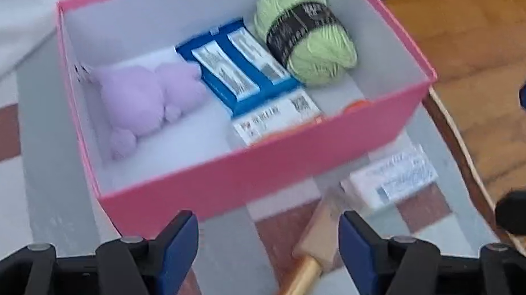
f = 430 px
Width-wise, the blue packet comes in at 7.0 cm.
The pink box sits 26.7 cm from the camera.
From the purple plush located at x=140, y=100 to the gold cap located at x=305, y=274 it is 20.5 cm.
